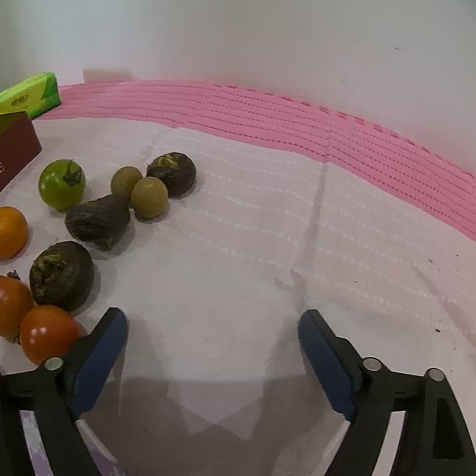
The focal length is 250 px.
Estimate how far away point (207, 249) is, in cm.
14.6
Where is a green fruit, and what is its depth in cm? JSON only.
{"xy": [150, 191], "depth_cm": 14.7}
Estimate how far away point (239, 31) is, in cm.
24.9
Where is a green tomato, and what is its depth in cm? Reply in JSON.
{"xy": [63, 178], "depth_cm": 14.8}
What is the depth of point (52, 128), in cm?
26.4
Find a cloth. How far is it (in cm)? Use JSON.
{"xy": [417, 267], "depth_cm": 13.6}
